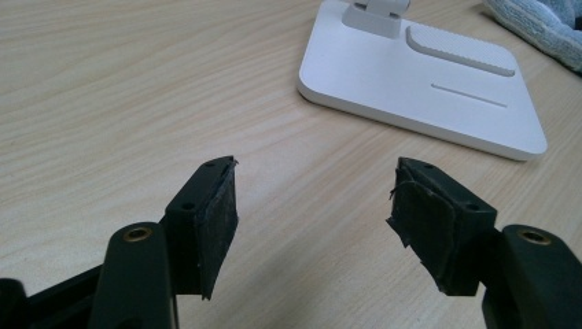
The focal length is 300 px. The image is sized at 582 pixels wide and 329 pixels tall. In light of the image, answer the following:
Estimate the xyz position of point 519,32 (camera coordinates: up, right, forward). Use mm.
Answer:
(139, 239, 309)

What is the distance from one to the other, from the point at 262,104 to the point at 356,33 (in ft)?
0.336

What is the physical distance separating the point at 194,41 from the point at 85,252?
0.157m

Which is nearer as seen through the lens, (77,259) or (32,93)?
(77,259)

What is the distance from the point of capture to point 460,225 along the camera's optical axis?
6.9 cm

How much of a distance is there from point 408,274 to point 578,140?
0.648 ft

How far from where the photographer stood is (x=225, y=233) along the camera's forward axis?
9.0 cm

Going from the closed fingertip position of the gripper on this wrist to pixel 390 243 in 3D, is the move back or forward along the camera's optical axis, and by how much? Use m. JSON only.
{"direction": "forward", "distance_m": 0.032}

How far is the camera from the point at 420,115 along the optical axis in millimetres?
189

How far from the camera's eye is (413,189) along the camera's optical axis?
0.087 metres

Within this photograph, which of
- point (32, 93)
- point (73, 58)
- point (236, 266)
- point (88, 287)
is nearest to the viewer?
point (88, 287)

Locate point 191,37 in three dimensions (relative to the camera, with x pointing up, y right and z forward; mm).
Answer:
(93, -73, 217)

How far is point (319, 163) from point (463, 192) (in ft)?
0.316

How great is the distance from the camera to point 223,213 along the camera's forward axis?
85 millimetres

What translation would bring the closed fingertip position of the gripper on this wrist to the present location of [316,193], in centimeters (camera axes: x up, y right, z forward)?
(-0.8, 0.4, 4.2)

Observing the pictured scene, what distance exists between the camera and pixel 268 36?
235 mm

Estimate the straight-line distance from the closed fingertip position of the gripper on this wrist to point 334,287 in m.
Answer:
0.048

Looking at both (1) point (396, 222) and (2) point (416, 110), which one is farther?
(2) point (416, 110)

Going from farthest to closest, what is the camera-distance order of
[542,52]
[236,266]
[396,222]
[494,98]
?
[542,52]
[494,98]
[236,266]
[396,222]

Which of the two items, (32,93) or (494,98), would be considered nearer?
(32,93)

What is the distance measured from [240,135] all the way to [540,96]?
26.0 cm

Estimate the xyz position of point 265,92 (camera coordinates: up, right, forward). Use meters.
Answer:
(0.048, -0.017, 0.195)

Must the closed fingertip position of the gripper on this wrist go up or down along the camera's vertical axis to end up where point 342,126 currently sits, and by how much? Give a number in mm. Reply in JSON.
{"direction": "up", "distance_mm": 32}

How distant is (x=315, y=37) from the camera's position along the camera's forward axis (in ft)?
0.715

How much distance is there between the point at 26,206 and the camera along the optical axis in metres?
0.126

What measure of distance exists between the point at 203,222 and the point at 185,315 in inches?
2.53

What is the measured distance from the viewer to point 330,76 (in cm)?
19.6
